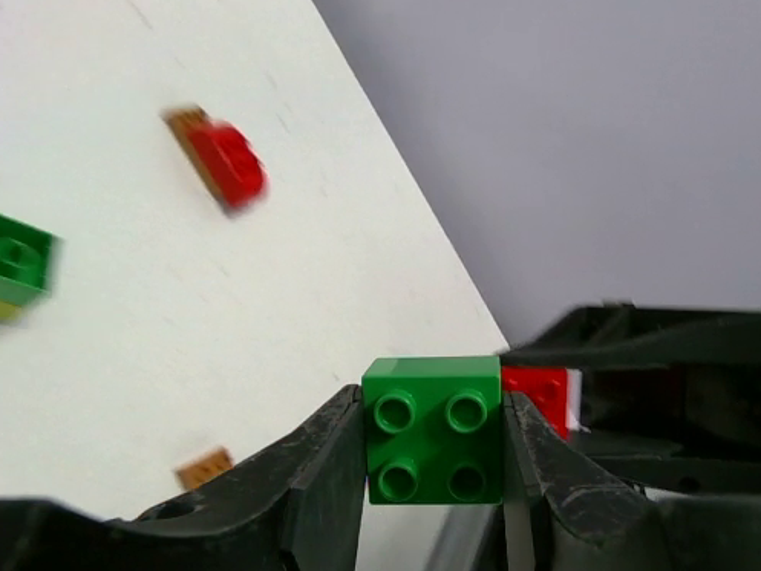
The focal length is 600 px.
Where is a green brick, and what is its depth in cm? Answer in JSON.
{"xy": [17, 251], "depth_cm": 27.2}
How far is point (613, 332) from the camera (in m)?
0.26
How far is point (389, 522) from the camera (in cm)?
48.4
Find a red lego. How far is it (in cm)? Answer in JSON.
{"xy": [541, 383], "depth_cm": 22.6}
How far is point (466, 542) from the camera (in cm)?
55.7
